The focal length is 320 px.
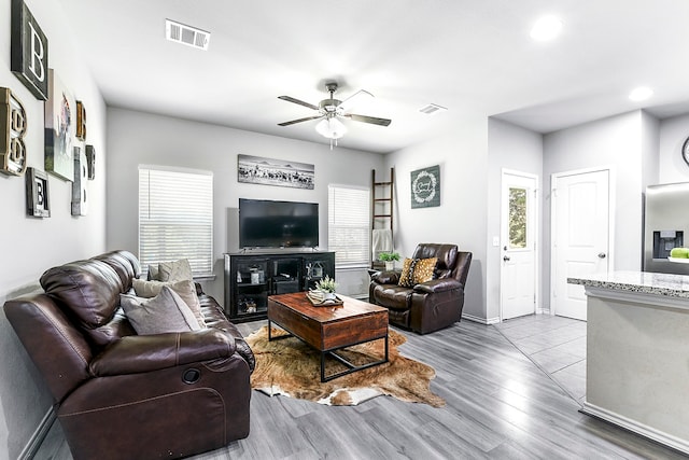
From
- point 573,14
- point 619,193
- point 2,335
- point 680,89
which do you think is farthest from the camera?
point 619,193

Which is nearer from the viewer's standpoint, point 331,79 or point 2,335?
point 2,335

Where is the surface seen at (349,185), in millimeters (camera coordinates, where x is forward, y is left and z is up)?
(5945, -89, 809)

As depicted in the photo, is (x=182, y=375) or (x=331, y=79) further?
(x=331, y=79)

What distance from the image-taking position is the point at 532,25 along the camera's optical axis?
242 cm

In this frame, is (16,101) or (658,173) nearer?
(16,101)

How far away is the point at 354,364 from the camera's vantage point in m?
2.96

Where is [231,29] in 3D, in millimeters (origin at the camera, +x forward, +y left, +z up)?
(2518, 873, 1554)

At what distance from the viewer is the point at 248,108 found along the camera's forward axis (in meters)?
4.09

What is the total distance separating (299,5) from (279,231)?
127 inches

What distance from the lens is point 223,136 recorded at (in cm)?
480

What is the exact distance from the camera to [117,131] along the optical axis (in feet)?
13.5

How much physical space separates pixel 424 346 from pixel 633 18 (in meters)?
3.25

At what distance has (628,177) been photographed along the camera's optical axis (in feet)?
13.4

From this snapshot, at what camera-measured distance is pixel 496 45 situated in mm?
2686

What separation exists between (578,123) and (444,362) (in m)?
3.87

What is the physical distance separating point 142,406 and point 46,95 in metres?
1.87

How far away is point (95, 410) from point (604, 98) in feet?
17.2

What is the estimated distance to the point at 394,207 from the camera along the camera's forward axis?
6.12 meters

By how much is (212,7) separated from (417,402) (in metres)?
3.15

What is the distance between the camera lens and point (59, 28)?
7.47ft

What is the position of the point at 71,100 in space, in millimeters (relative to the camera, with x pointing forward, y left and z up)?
(2484, 2090, 989)

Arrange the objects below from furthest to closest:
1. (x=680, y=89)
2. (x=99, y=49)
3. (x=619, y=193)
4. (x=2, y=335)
(x=619, y=193) → (x=680, y=89) → (x=99, y=49) → (x=2, y=335)
